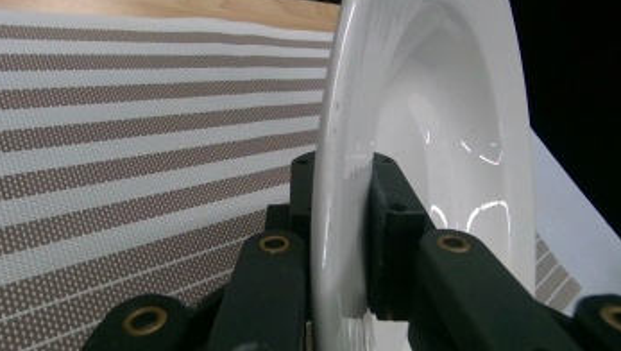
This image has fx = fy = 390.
Need depth of the placemat at (x=102, y=144) from the camera. Report lengths in cm. Answer: 18.4 cm
Does the surface at (x=373, y=176) or the surface at (x=484, y=34) sit farther from the camera? Answer: the surface at (x=484, y=34)
What's the depth to the surface at (x=51, y=158) (cm)? Answer: 16.7 cm
Range to the plate at (x=430, y=99) (cm)? Answer: 17.7 cm
How far is the placemat at (x=102, y=144) away from the surface at (x=51, y=158) (cm)? Answer: 2.3 cm
The surface at (x=373, y=163) farther than the surface at (x=342, y=294) by (cm)? Answer: 2.5 cm
The surface at (x=61, y=308) is how far from the camera (cm)? Answer: 14.0 cm
